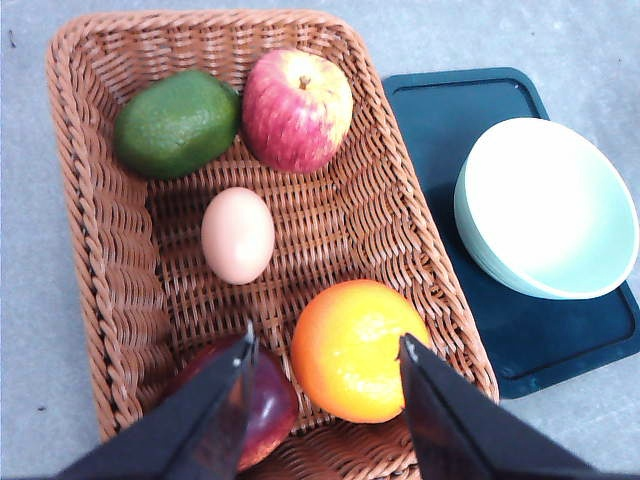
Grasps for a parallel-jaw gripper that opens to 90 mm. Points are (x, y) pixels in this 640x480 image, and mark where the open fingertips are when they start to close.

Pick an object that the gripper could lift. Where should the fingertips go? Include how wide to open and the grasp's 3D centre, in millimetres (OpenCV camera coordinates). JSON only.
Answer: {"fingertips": [[182, 243], [286, 244]], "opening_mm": 64, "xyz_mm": [-61, 3, 288]}

